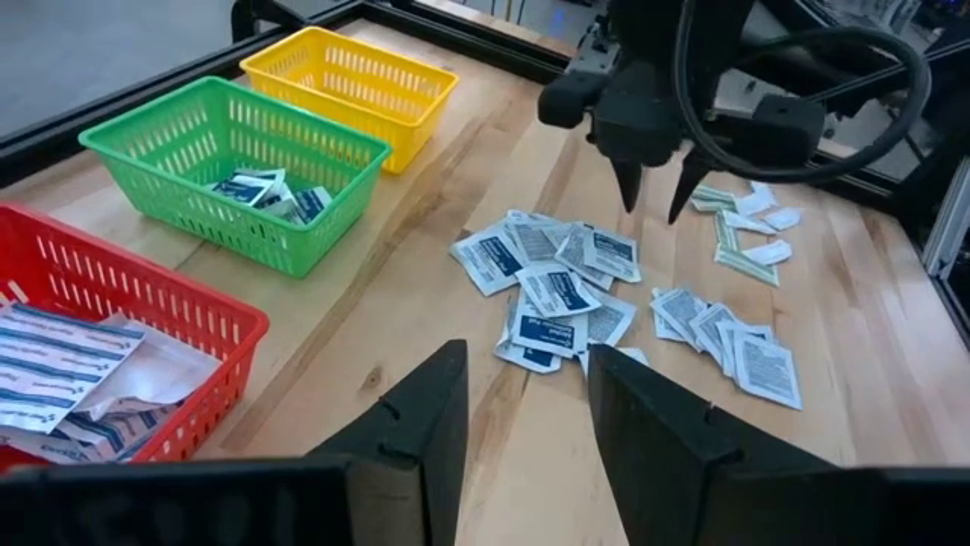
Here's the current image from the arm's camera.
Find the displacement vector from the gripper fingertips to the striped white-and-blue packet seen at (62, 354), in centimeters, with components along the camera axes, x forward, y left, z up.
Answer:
[11.1, 20.3, -1.6]
